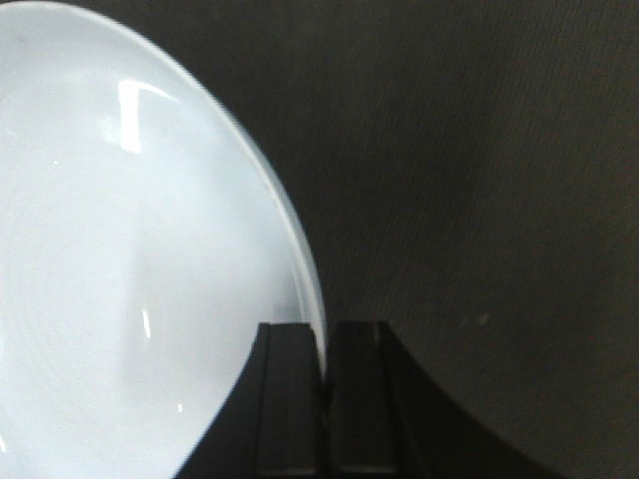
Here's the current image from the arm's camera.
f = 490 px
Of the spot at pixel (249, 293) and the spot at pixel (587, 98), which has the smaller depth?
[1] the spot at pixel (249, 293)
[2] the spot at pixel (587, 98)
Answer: [1] the spot at pixel (249, 293)
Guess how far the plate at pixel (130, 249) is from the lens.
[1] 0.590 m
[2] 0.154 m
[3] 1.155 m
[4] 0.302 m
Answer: [2] 0.154 m
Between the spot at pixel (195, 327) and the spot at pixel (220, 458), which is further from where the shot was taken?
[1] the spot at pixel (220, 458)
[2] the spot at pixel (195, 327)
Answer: [2] the spot at pixel (195, 327)
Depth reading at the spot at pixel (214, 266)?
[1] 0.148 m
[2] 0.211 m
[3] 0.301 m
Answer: [1] 0.148 m
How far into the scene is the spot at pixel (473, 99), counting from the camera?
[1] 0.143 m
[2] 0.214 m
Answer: [2] 0.214 m
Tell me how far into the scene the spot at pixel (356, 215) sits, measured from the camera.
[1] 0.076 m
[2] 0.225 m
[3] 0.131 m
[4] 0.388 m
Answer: [2] 0.225 m
